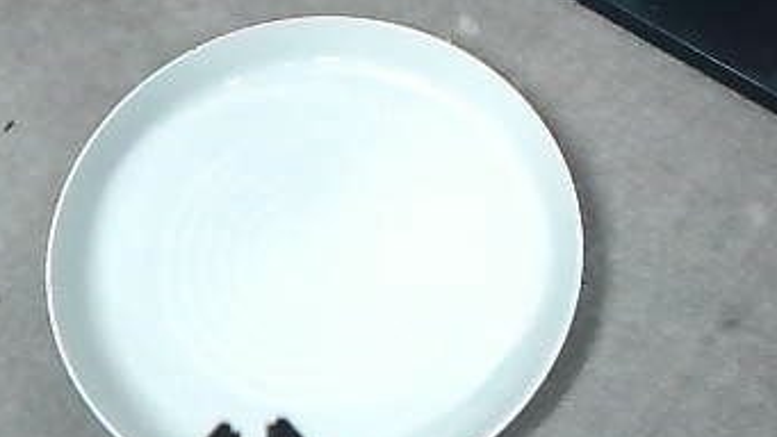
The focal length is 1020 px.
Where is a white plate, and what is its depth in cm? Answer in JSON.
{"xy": [317, 224], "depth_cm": 37.1}
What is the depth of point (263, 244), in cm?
37.1
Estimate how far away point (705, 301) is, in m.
0.338
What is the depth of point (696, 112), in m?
0.368
